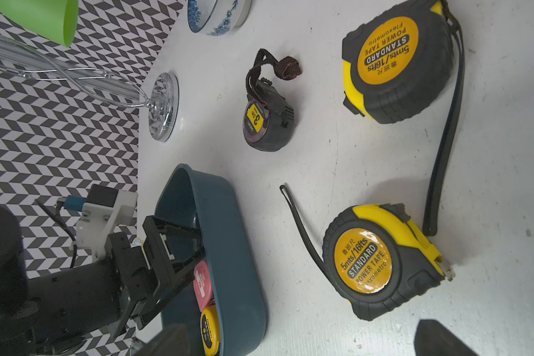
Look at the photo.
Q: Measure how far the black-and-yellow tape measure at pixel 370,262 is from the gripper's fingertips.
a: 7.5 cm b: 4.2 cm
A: a
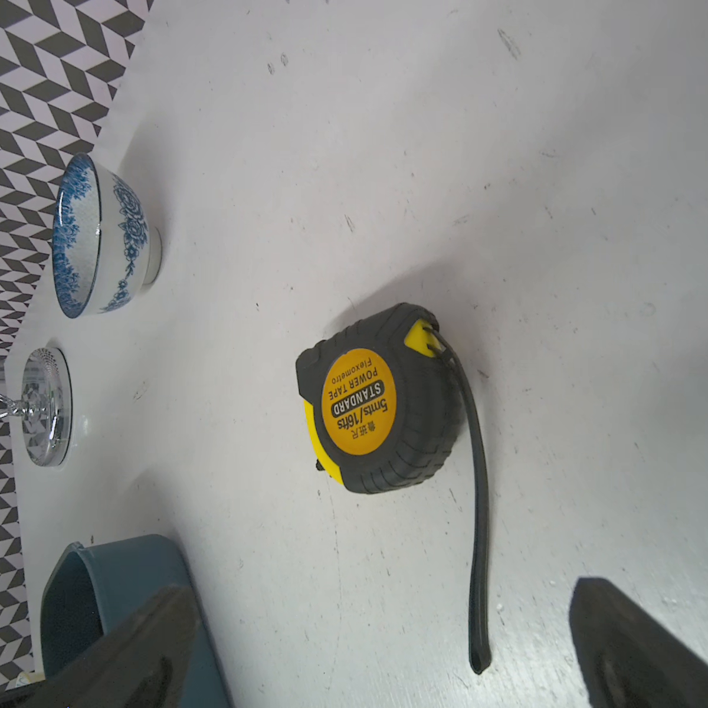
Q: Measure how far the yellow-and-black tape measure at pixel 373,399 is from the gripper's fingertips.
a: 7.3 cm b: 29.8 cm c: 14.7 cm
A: a
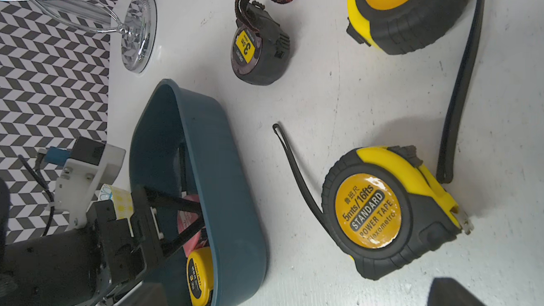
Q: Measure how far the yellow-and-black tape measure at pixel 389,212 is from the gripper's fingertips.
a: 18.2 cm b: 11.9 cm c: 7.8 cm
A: c
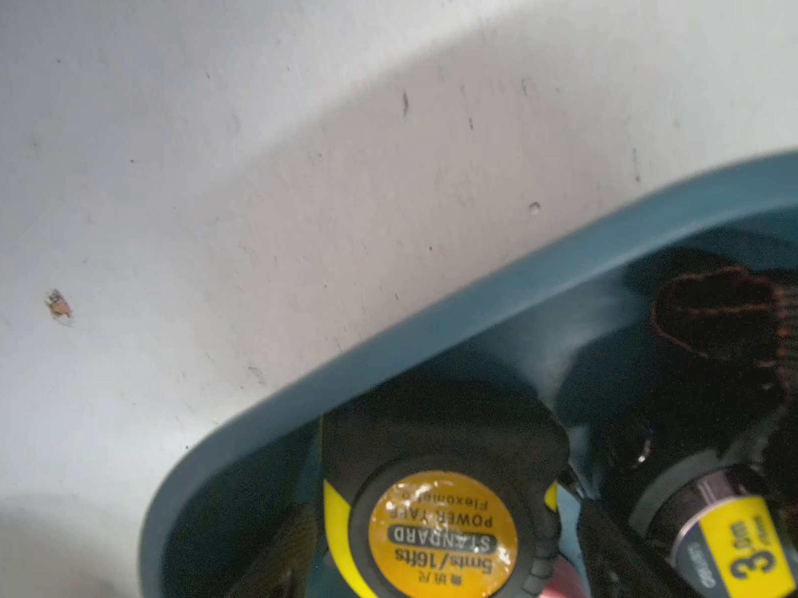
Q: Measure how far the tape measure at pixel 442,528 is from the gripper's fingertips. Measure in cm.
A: 1.5 cm
